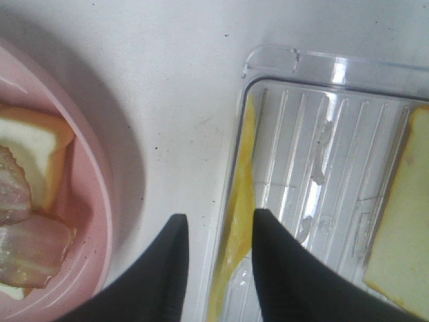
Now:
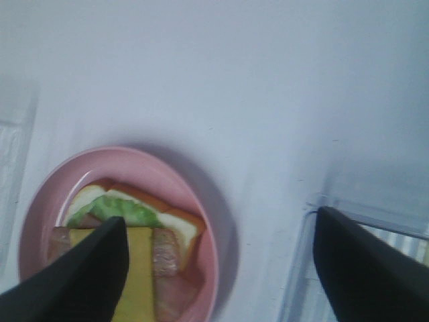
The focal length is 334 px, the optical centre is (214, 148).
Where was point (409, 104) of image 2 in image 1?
out of view
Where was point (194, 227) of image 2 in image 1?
[52, 135]
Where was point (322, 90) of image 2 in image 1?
out of view
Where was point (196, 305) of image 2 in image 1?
[84, 248]
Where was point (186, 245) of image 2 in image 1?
[40, 167]
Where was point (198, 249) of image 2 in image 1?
[72, 167]
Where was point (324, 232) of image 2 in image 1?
on the gripper
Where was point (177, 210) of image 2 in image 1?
[16, 108]
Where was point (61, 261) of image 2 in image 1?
on the gripper
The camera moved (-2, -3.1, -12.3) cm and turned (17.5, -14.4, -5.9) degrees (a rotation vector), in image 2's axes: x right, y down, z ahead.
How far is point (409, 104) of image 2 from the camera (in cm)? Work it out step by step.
In image 1: out of view, so can't triangulate
Depth by eye ≈ 27.1 cm
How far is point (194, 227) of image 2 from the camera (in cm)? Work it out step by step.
In image 1: (52, 135)
Lens distortion: small
Corrected for the turn = (52, 135) rotated by (-17.5, 14.4, 5.9) degrees = (141, 224)
Shift in x = 141 − 194 = -53 px
Pixels from centre = 141 − 214 = -73 px
Depth = (focal length × move right − pixels from centre × move ahead) ÷ shift = (334 × (-2) − (-73) × (-12.3)) ÷ (-53) = (-668 − 897.9) ÷ (-53) = -1565.9 ÷ (-53) = 29.5 cm
